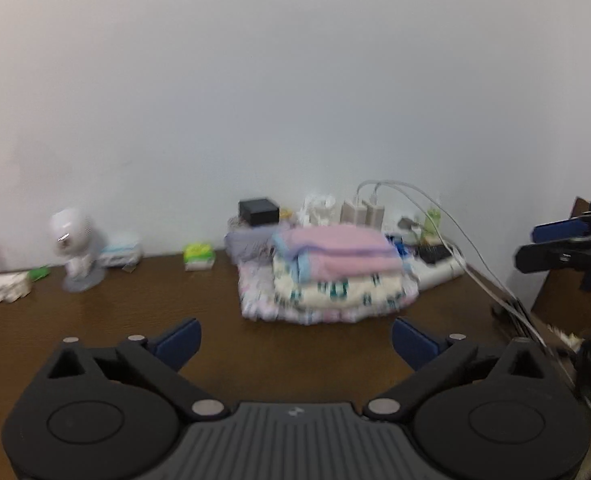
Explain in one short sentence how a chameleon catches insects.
A chameleon shoots out its long, sticky tongue to grab insects.

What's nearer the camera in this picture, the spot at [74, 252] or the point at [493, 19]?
the spot at [74, 252]

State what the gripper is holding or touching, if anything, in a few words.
Nothing; the gripper is empty.

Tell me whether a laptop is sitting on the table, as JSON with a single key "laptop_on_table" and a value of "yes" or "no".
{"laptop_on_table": "no"}

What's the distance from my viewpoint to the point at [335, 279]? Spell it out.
fourteen inches

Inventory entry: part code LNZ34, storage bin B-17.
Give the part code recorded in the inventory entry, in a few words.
Part code LNZ34

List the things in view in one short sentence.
There is a brown table with a stack of folded cloths, a small black box, a white round-headed device on a stand, a yellow-green and white item, white chargers and cables, and black gripper parts with blue pads.

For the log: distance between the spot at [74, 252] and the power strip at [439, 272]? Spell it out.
twenty-three inches

